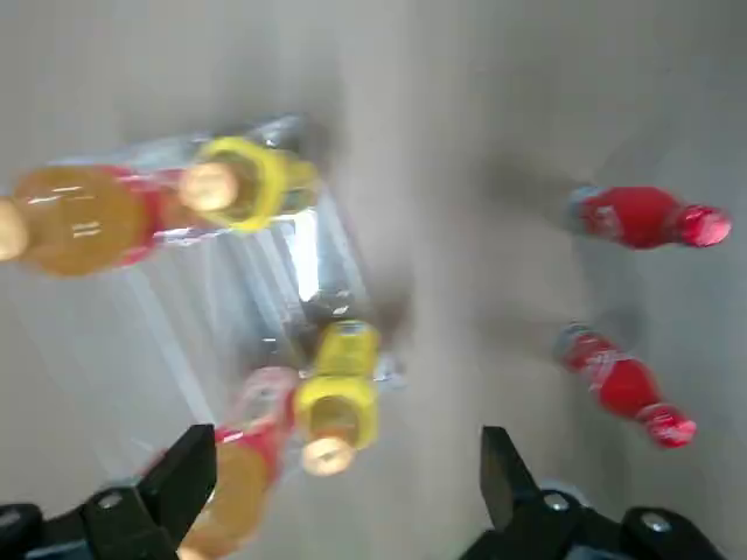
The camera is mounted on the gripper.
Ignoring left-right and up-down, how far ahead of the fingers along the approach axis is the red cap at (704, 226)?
Approx. 15.7 cm
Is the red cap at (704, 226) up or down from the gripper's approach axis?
Up
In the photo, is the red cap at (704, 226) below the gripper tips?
No
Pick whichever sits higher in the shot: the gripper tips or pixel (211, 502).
The gripper tips
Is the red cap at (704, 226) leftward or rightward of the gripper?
Right
